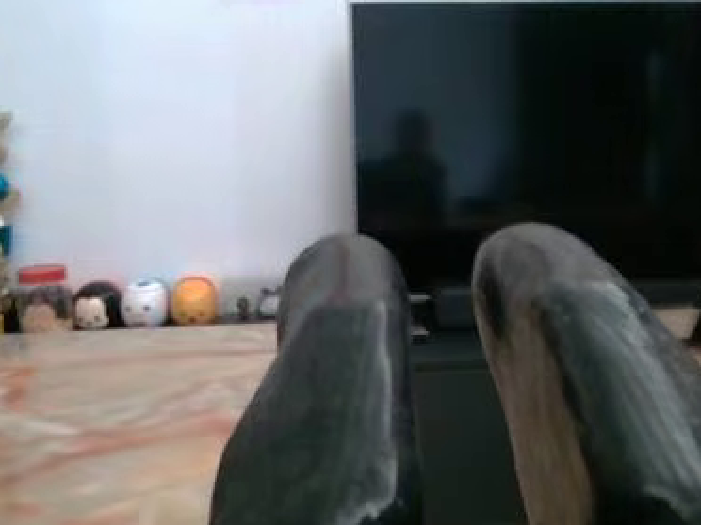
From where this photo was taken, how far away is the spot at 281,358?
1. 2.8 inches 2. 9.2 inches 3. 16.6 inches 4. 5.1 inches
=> 1
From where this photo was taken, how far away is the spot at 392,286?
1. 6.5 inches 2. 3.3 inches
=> 2
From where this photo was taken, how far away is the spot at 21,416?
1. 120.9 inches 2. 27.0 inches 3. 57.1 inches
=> 2
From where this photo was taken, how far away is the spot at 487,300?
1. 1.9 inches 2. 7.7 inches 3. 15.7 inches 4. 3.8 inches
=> 4
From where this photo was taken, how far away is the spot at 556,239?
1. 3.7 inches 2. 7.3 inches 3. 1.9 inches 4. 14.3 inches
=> 1
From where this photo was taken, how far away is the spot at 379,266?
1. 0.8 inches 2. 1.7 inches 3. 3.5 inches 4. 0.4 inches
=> 3
